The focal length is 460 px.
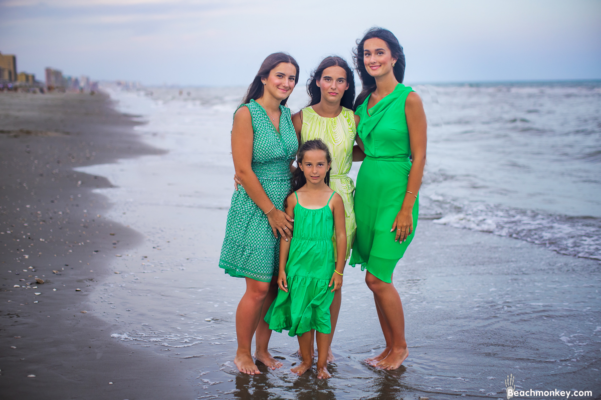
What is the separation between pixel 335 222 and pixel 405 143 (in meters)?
0.66

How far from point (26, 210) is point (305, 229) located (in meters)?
4.61

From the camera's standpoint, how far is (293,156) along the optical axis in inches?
114

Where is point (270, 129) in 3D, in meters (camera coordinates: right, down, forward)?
(-0.18, -0.42, 2.76)

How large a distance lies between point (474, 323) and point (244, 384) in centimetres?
190

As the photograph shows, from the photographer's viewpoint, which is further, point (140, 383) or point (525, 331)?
point (525, 331)

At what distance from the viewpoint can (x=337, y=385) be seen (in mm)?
2662

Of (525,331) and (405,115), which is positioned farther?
(525,331)

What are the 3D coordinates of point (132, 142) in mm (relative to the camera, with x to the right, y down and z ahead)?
(-5127, -1756, 13865)

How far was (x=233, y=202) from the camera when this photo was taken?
2904 mm

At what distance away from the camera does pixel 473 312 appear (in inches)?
146

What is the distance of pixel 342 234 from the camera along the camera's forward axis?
9.04 feet

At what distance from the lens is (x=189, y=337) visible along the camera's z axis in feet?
10.4

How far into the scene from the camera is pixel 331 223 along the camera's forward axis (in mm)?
2760

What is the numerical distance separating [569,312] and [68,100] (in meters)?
43.1

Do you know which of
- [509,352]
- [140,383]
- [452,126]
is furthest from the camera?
[452,126]

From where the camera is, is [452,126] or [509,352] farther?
[452,126]

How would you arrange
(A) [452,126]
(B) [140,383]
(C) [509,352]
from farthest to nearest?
(A) [452,126], (C) [509,352], (B) [140,383]

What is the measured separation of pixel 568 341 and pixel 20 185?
735 cm

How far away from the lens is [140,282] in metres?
4.05

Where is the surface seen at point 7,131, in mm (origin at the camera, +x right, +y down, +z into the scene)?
(-8596, -2003, 13372)

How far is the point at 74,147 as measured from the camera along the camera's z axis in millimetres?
11420

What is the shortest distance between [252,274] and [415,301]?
179cm
